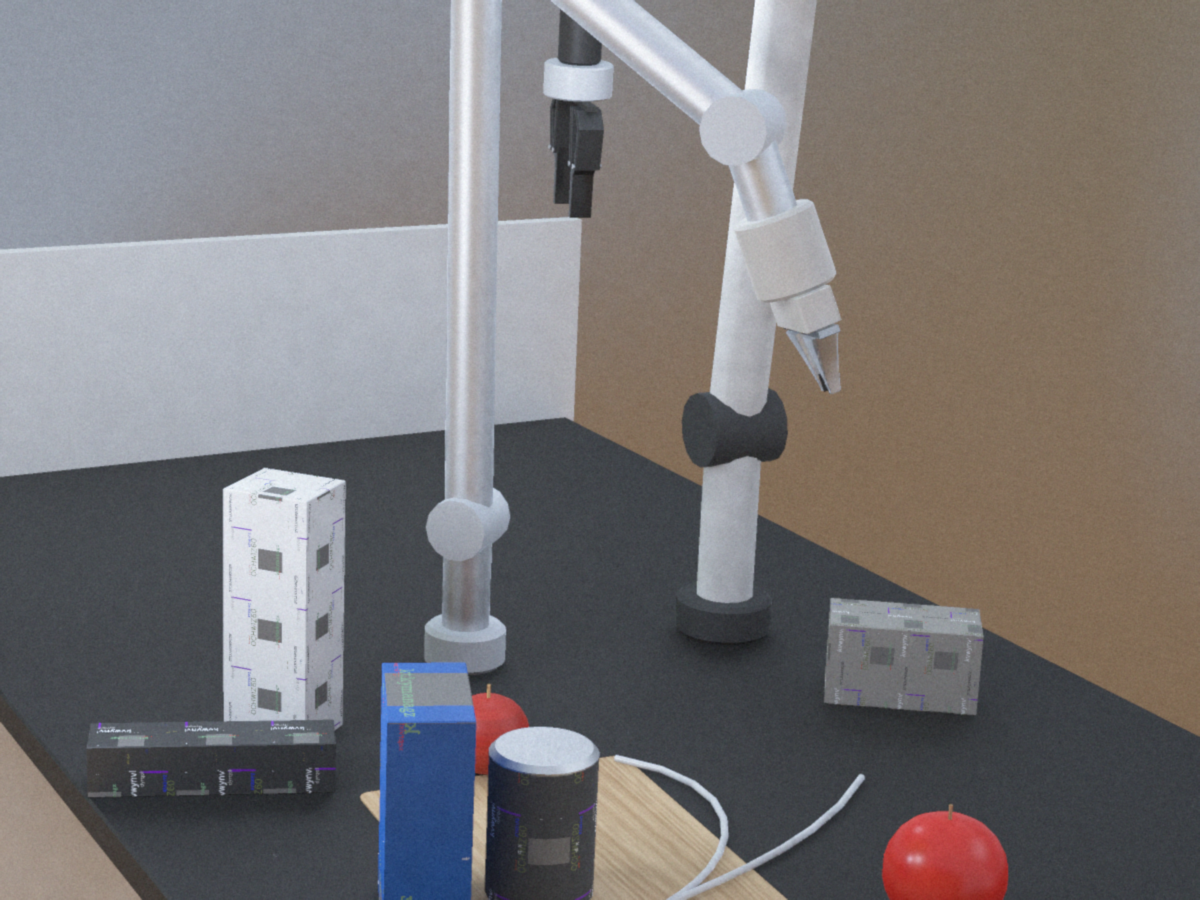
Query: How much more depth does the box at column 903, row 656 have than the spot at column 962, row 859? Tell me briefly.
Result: The box at column 903, row 656 is farther by 0.41 meters.
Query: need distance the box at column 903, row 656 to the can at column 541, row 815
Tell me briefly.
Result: Somewhere around 0.50 meters.
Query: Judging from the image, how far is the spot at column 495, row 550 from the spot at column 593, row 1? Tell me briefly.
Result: Roughly 0.69 meters.
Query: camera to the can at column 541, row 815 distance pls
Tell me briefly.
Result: 1.52 meters from the camera.
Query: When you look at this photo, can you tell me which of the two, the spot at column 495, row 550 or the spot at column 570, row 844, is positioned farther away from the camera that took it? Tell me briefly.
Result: The farther one is the spot at column 495, row 550.
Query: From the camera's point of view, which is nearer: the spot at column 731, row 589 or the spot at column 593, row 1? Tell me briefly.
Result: The spot at column 593, row 1, it seems.
